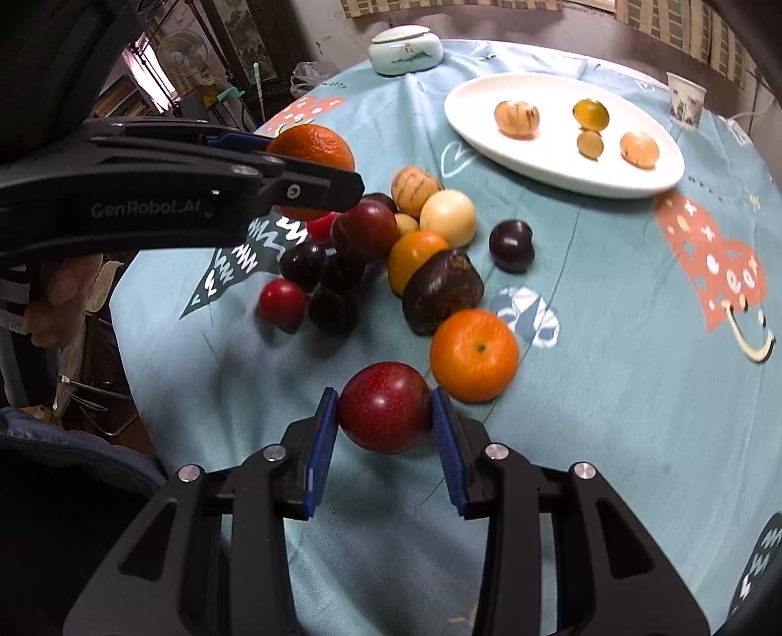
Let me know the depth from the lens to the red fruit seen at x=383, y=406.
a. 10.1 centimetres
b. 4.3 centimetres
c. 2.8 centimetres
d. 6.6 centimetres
a
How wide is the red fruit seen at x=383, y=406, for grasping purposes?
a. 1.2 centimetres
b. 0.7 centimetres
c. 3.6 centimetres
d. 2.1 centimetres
c
